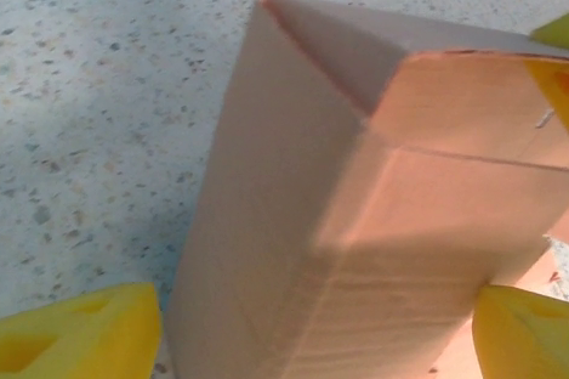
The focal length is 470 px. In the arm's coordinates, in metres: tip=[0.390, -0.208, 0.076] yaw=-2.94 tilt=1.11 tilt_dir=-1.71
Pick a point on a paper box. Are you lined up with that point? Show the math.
Paper box: at (386, 179)
Going straight down, the gripper lands at: (315, 309)
Gap right in the image ≈ -0.014 m, after correcting for the viewing angle (in raw pixels, the point is right of the landing spot)
Gap up in the image ≈ 0.010 m
Image right, in the arm's axes = (cos(yaw), sin(yaw)) = (cos(-2.94), sin(-2.94)) = (-0.980, -0.200)
Image up, in the arm's axes = (-sin(yaw), cos(yaw)) = (0.200, -0.980)
Move = gap right × image right + gap up × image up = -0.014 × (-0.980, -0.200) + 0.010 × (0.200, -0.980) = (0.016, -0.007) m
New position = tip + move = (0.390, -0.208) + (0.016, -0.007) = (0.406, -0.215) m
Distance to move = √(0.016² + (-0.007)²) = 0.017 m
Lined up (within 0.02 m)? 0.017 < 0.02, so yes
